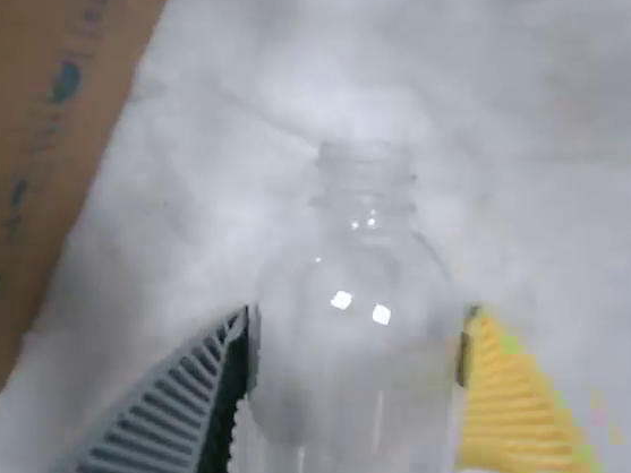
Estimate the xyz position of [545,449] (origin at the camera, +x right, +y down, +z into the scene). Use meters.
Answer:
(0.038, 0.035, 0.085)

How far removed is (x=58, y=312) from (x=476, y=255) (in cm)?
11.6

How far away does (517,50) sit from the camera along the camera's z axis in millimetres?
116

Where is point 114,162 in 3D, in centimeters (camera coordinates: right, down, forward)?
(-5.3, -2.0, 13.5)

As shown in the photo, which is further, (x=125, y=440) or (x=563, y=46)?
(x=563, y=46)

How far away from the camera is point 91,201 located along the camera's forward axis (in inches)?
5.39

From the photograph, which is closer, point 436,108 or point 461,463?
point 461,463

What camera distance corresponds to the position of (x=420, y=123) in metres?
0.123

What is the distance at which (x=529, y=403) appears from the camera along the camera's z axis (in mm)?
95

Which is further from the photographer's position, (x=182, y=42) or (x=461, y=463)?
(x=182, y=42)

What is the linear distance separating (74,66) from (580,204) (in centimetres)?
11.4

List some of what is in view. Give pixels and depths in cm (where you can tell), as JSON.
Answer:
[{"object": "cardboard box", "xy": [17, 144], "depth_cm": 9.5}, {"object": "uncapped bottle", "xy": [355, 364]}]

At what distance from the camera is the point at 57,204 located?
122 millimetres

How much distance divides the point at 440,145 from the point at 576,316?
0.175 ft

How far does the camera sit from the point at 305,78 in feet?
0.408

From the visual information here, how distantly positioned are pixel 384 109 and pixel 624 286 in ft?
0.231

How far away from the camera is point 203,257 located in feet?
0.452

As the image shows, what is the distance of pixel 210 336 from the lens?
11.2cm
